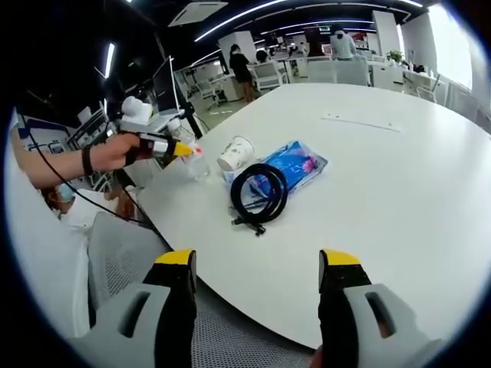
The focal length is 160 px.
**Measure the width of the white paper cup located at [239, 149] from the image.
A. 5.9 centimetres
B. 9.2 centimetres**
A

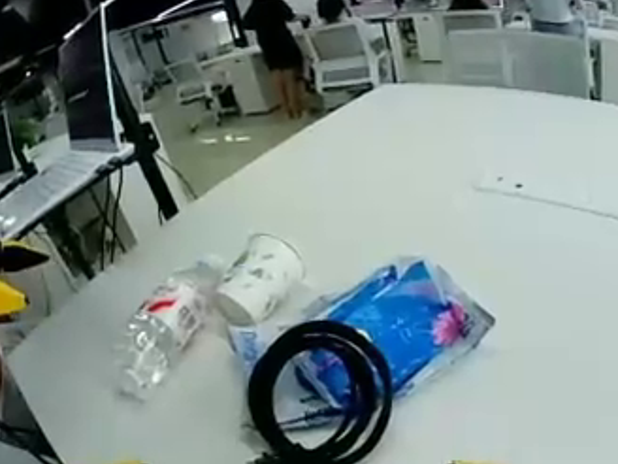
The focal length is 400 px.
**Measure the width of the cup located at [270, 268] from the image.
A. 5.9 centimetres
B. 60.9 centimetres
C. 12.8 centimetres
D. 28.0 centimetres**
A

